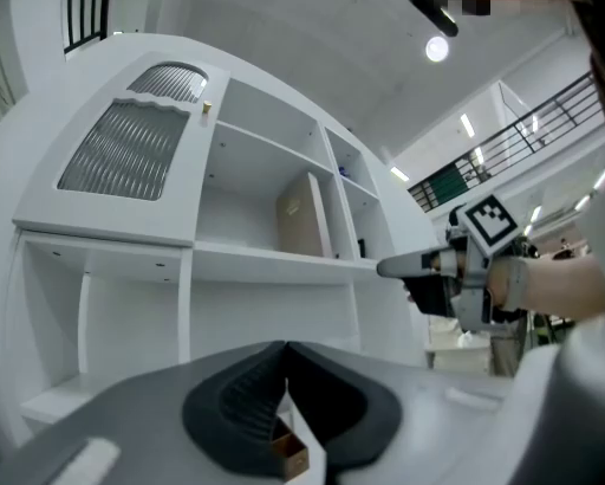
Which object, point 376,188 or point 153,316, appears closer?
point 153,316

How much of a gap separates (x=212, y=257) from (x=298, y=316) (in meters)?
0.42

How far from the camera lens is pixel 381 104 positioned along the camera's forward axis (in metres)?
3.94

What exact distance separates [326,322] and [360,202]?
525mm

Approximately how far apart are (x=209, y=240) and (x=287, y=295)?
317 millimetres

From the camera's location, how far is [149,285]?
347mm

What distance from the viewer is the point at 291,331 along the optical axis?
56.4 centimetres

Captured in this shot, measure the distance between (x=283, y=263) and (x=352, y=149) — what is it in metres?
0.78

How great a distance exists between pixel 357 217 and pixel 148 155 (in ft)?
2.65

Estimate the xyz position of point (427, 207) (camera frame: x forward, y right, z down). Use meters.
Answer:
(4.058, 3.115, -0.890)

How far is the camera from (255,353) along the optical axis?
0.09 metres

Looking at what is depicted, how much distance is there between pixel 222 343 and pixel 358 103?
17.986ft

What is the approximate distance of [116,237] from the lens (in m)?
0.17

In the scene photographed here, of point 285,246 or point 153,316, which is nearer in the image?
point 153,316

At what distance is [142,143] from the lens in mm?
224

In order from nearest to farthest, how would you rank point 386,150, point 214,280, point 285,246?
point 214,280 < point 285,246 < point 386,150

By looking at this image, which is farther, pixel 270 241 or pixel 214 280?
pixel 270 241

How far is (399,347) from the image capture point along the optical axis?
59.2 cm

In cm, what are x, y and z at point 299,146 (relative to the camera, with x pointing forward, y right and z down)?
(79.1, -0.7, -45.3)

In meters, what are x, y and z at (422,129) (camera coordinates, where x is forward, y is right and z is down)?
(4.316, 3.520, -3.269)

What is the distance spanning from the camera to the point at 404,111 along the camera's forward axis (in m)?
3.96

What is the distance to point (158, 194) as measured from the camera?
8.62 inches

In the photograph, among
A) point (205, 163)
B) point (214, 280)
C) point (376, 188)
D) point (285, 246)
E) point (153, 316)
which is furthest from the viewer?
point (376, 188)
